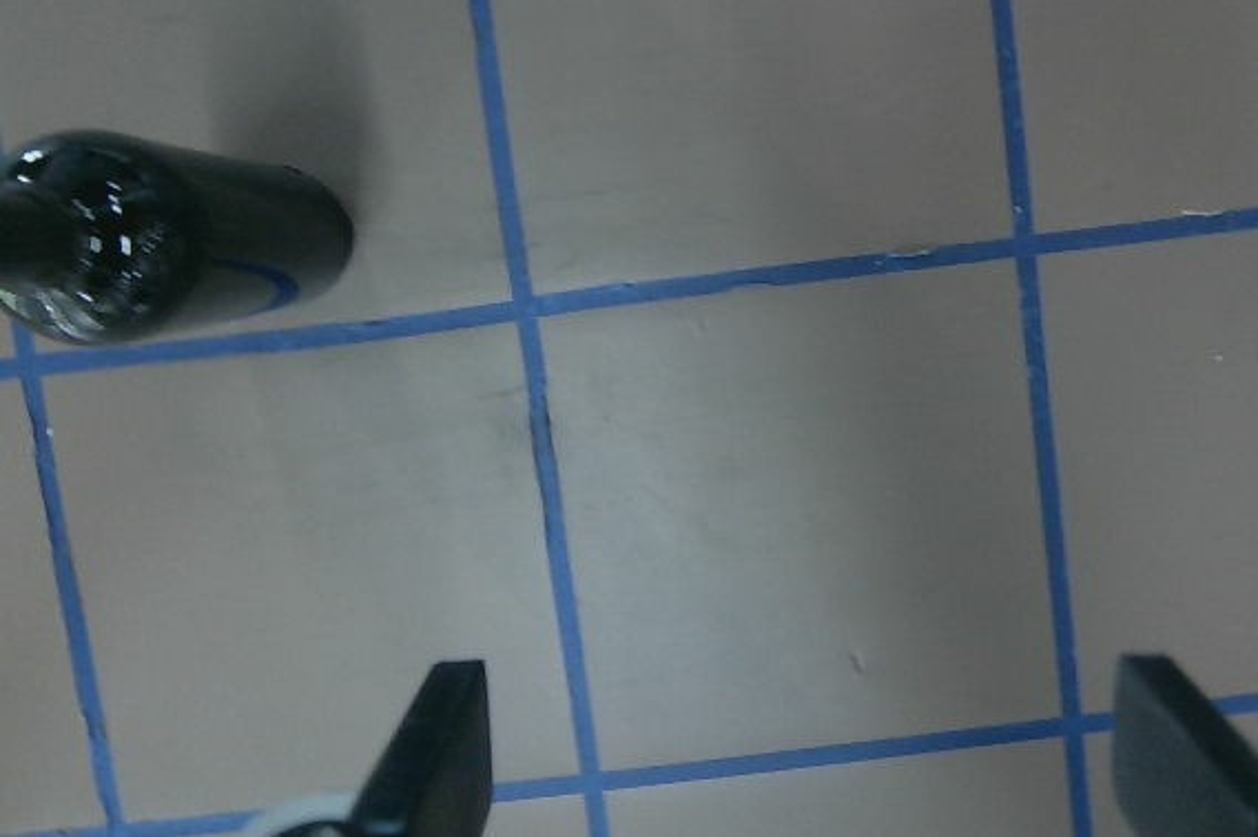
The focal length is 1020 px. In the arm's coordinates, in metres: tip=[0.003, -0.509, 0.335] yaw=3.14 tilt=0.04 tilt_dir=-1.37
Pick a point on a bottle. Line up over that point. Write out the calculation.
Bottle: pixel (136, 238)
Where the gripper would land: (746, 383)
Gap right in the image ≈ -0.196 m
Gap up in the image ≈ 0.072 m
Image right, in the arm's axes = (cos(yaw), sin(yaw)) = (cos(3.14), sin(3.14)) = (-1.000, 0.002)
Image up, in the arm's axes = (-sin(yaw), cos(yaw)) = (-0.002, -1.000)
Move = gap right × image right + gap up × image up = -0.196 × (-1.000, 0.002) + 0.072 × (-0.002, -1.000) = (0.196, -0.072) m
Target = tip + move = (0.003, -0.509) + (0.196, -0.072) = (0.199, -0.581) m
Distance to move = √(0.196² + (-0.072)²) = 0.209 m
Lined up to begin with (within 0.02 m)? 0.209 ≥ 0.02, so no
